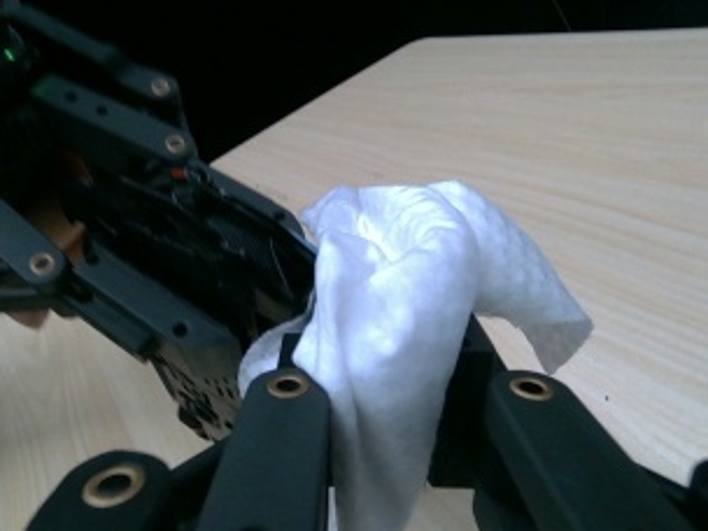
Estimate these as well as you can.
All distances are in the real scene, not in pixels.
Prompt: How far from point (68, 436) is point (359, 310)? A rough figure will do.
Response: Around 26 cm.

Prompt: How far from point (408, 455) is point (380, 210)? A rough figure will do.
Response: Around 4 cm.

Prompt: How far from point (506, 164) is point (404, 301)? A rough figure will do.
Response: Around 29 cm.

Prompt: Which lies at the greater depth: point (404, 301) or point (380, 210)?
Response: Point (380, 210).

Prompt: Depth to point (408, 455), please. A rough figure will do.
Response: Around 8 cm.

